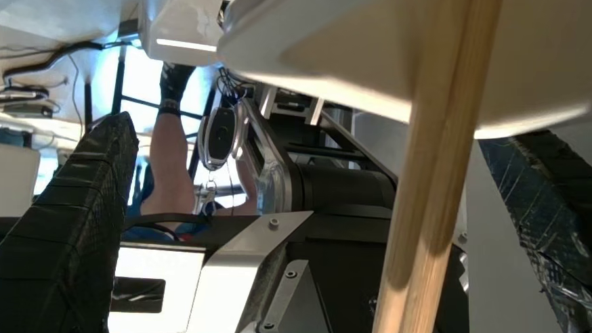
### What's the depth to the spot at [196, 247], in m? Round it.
about 0.39 m

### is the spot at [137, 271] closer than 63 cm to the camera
yep

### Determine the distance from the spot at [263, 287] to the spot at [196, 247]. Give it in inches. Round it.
about 3 in

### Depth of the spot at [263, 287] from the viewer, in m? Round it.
about 0.43 m

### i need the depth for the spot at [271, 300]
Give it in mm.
about 448 mm

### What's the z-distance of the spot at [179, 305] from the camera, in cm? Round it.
about 43 cm

